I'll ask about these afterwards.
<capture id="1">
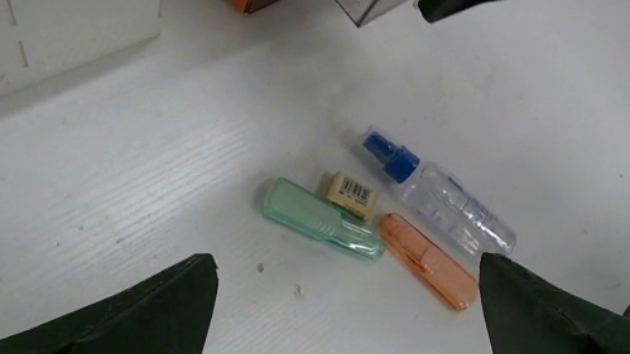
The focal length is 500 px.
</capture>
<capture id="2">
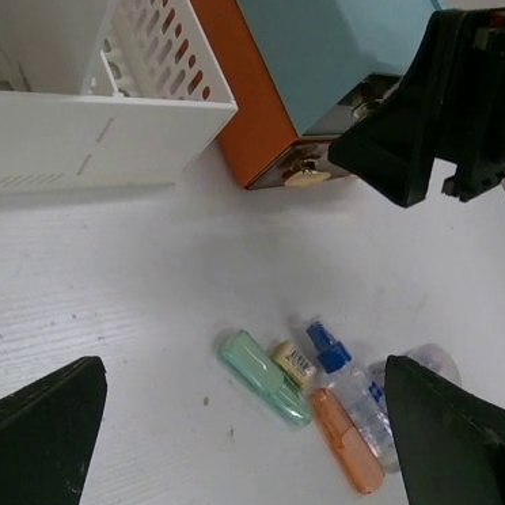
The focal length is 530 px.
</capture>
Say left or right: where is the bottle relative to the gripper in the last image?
Right.
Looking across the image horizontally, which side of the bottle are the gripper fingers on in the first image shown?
Left.
